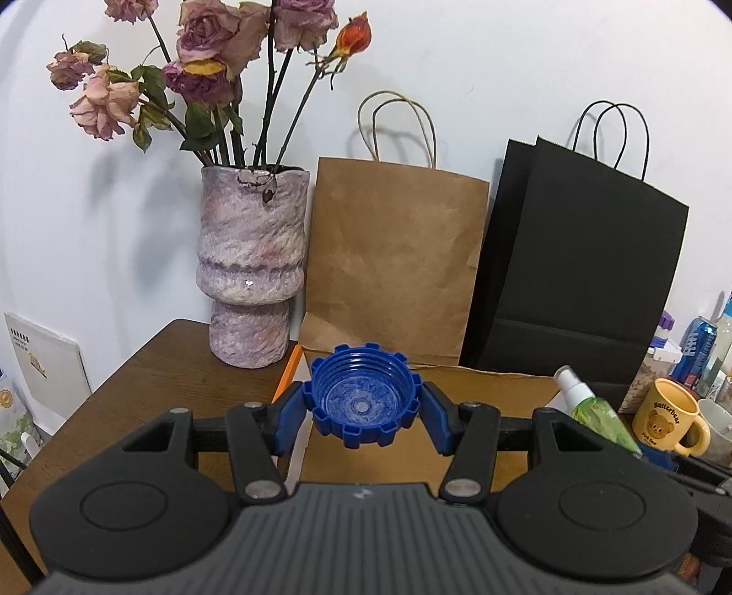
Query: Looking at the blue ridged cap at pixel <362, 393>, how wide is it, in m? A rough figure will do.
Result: 0.05 metres
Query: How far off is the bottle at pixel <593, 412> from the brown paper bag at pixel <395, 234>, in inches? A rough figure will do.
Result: 11 inches
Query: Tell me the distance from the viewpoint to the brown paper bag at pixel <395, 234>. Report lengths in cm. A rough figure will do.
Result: 38 centimetres
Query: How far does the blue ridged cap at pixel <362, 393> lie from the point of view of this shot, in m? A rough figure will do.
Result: 0.15 metres
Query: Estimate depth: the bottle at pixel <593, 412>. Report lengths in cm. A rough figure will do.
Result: 19 centimetres
